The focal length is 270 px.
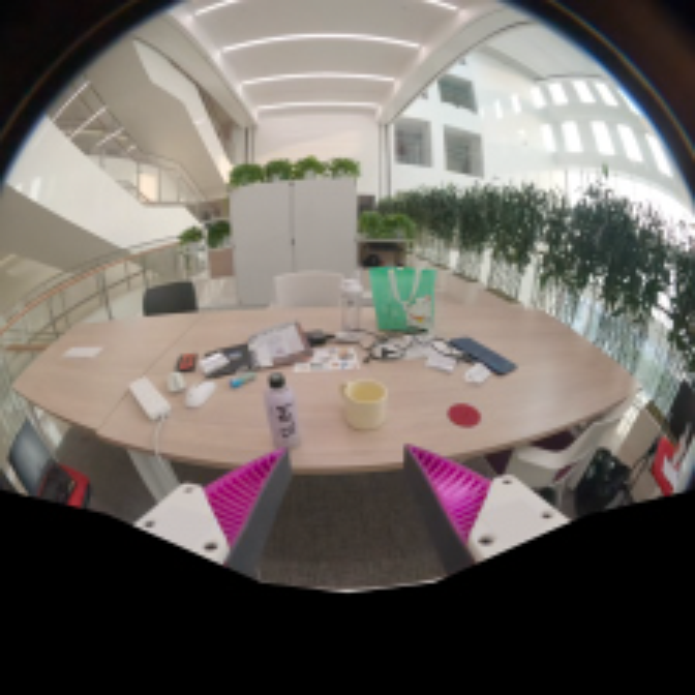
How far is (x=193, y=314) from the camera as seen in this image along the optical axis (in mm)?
1322

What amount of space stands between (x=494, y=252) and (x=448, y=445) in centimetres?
338.3

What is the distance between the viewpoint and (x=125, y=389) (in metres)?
0.668

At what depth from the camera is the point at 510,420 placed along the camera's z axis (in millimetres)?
603

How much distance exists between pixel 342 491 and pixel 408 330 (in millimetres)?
1048

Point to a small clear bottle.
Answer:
[280, 411]

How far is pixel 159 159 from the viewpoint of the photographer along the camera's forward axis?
352.0cm

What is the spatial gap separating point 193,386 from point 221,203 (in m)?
7.019

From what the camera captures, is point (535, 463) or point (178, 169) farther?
point (178, 169)

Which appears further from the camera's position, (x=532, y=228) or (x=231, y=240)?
(x=231, y=240)

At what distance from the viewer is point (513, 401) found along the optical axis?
0.675m

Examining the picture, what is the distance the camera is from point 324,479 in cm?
154.9

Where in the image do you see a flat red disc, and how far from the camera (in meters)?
[463, 411], 0.653 meters

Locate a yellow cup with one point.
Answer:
(364, 401)

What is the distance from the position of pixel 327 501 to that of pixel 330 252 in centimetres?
275.4

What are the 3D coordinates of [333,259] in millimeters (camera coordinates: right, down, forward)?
(-196, -1083, 3260)

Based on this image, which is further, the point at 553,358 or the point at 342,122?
the point at 342,122

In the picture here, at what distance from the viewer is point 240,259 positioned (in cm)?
306.7

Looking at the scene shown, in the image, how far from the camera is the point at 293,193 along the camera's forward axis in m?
2.837

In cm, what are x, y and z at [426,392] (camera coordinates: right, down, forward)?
(21.8, 13.1, 73.6)

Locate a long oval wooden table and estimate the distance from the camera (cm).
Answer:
(125, 349), 93.7 cm
